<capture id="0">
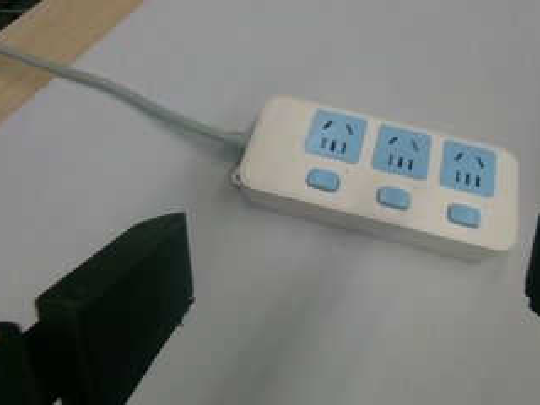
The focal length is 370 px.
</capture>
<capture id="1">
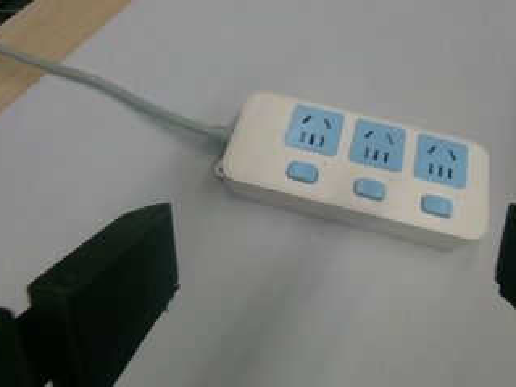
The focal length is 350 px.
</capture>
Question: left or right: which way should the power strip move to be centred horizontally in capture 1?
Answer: left

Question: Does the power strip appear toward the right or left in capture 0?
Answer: right

